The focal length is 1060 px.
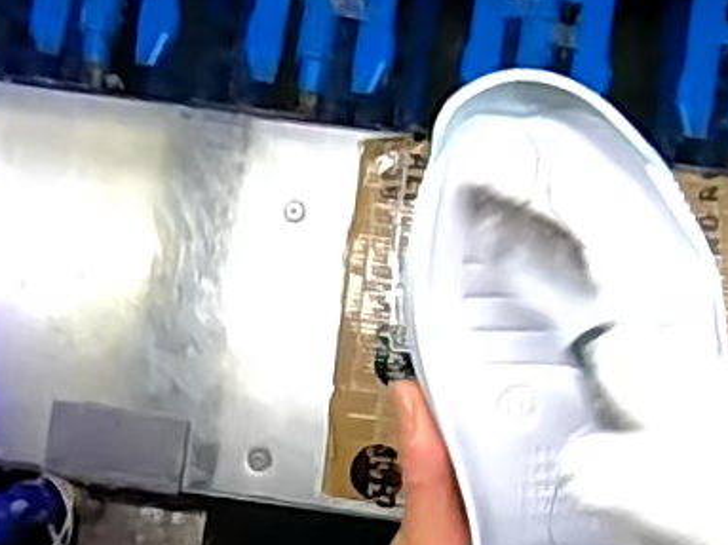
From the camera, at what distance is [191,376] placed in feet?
2.26

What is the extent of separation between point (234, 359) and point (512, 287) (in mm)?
424

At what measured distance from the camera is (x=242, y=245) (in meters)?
0.69

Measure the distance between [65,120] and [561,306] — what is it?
497mm

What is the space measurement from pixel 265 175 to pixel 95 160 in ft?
0.35

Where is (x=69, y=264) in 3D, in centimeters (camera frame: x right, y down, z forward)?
(-17.7, -0.1, 71.2)

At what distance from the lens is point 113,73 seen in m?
0.76

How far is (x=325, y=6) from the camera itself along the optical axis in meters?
0.73

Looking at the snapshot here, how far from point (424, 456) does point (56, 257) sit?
0.45 m

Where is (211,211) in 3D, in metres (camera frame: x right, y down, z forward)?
(-0.089, -0.035, 0.693)

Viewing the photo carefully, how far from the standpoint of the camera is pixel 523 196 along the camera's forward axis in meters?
0.30

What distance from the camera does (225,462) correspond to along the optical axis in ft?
2.22

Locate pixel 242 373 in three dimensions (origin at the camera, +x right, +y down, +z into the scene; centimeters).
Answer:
(-7.3, 6.5, 69.0)

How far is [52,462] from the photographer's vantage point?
683 millimetres

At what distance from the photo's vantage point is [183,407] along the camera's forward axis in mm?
690

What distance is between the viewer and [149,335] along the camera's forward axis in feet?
2.29
